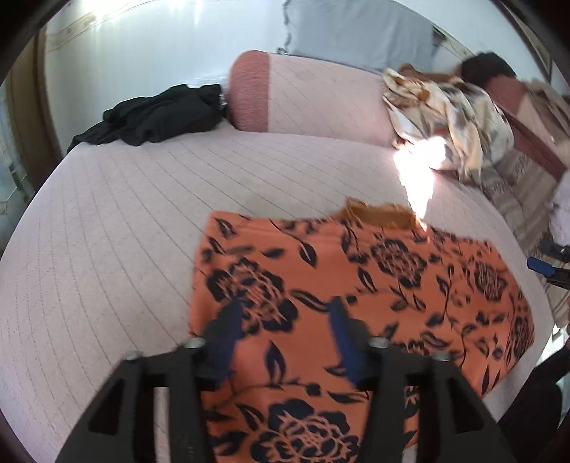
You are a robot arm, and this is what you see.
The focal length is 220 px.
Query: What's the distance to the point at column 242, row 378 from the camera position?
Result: ~13cm
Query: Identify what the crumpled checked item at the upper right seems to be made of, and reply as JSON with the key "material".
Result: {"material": "fabric"}
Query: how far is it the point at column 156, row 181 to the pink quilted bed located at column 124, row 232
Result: ~11cm
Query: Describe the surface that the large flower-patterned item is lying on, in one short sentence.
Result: It is lying on a wide, pale, padded surface that looks like a bed or mattress.
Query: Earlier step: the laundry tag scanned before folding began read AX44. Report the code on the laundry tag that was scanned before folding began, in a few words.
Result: The tag read AX44.
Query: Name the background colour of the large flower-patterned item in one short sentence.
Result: Its background is a rusty orange-red.
